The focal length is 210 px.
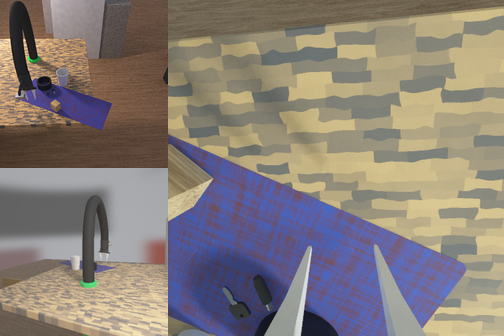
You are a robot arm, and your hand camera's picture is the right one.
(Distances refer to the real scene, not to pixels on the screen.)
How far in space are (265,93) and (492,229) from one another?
215 mm

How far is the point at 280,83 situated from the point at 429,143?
0.403 feet

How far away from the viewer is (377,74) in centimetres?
15.2

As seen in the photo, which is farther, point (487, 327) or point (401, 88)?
point (487, 327)

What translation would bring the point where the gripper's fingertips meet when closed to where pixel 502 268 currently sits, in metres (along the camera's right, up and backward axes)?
(0.141, -0.031, -0.028)

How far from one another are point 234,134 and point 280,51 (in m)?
0.076

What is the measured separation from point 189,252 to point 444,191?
0.822ft

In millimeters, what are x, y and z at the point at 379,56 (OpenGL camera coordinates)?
(30, 78, -149)

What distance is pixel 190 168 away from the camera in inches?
7.14

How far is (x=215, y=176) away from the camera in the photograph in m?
0.192

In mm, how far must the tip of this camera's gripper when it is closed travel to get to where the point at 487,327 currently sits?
177

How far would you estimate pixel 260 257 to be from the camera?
21.1 centimetres

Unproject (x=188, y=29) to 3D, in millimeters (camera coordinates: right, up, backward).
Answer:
(-679, 638, -1003)

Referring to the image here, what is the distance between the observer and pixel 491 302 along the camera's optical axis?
192mm

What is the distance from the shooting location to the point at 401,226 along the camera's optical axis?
0.599ft

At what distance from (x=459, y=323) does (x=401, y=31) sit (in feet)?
0.860

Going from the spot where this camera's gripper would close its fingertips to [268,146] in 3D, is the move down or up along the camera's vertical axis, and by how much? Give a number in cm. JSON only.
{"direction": "up", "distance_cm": 7.5}

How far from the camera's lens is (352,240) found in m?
0.192

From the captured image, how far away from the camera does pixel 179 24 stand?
1002mm

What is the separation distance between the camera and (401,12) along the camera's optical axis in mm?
870

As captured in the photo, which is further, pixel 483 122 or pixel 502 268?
pixel 502 268

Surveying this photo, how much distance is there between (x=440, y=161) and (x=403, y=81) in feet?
0.219

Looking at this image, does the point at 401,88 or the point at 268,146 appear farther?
the point at 268,146

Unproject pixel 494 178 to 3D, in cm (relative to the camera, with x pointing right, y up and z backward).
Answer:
(12.3, -0.8, -16.1)
